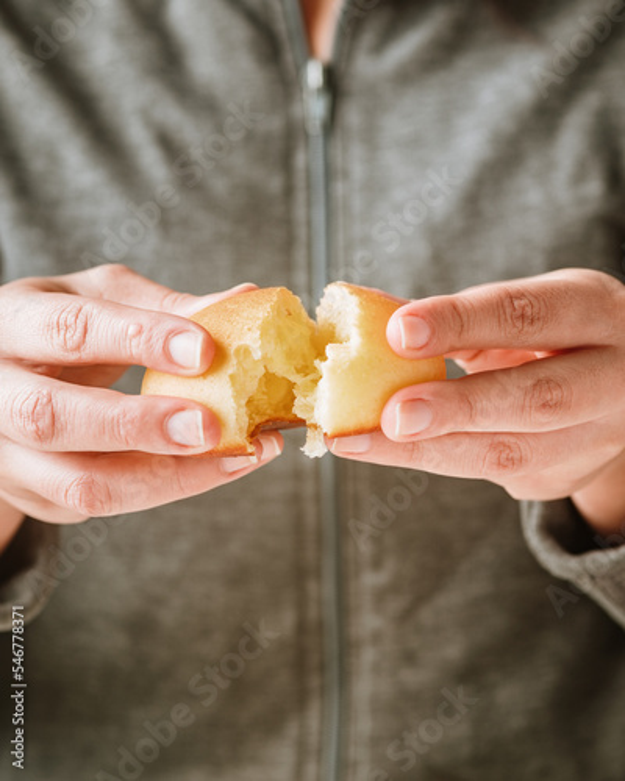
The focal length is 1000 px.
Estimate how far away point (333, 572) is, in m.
0.382
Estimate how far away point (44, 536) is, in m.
0.345
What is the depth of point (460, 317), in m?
0.264
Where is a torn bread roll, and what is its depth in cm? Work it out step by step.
Location: (297, 367)
Edge pixels: (144, 383), (441, 358)
Size in the image = sqrt((441 - 144)**2 + (383 - 358)**2) = 298 px
Real size ~ 8.4 cm
Distance from the camera = focal length * real size / size in the image = 1000 * 8.4 / 298 = 28.2 cm
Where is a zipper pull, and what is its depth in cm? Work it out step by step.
Location: (316, 96)
Edge pixels: (314, 60), (317, 135)
Size in the image = sqrt((317 - 314)**2 + (135 - 60)**2) = 75 px
Real size ~ 2.8 cm
Distance from the camera = focal length * real size / size in the image = 1000 * 2.8 / 75 = 37.3 cm
